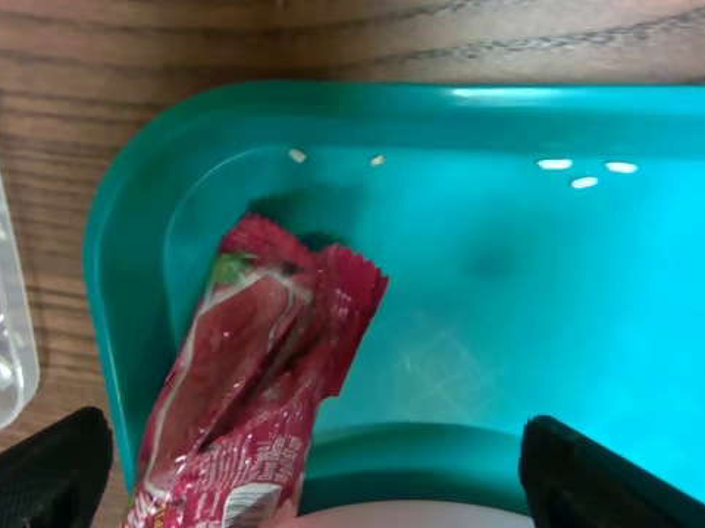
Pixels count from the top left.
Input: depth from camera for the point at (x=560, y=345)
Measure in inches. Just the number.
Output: 5.1
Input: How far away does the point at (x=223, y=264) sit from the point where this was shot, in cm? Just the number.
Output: 11.2
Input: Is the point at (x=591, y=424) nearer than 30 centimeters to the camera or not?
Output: yes
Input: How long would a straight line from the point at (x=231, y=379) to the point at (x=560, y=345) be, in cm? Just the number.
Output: 8.5
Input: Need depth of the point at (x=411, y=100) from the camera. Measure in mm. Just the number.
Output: 97
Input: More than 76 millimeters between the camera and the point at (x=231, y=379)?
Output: yes
